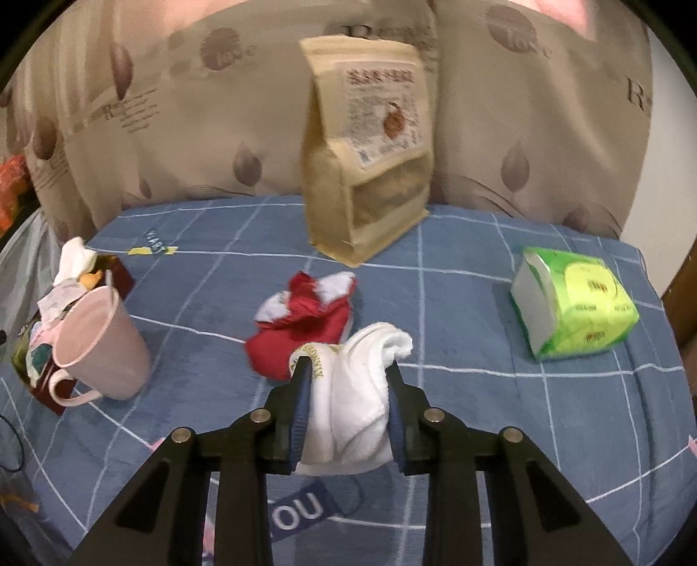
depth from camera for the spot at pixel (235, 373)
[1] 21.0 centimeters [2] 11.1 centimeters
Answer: [1] 21.0 centimeters
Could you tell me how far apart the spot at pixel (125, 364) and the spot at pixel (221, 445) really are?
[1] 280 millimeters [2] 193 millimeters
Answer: [2] 193 millimeters
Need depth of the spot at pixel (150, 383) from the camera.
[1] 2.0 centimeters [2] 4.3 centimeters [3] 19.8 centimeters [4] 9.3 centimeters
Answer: [3] 19.8 centimeters
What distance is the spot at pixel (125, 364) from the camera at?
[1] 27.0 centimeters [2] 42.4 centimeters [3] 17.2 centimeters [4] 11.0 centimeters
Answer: [3] 17.2 centimeters
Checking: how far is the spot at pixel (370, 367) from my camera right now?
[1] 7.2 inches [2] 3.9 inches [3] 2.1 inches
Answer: [2] 3.9 inches
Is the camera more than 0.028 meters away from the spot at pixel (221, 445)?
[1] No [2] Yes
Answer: [2] Yes
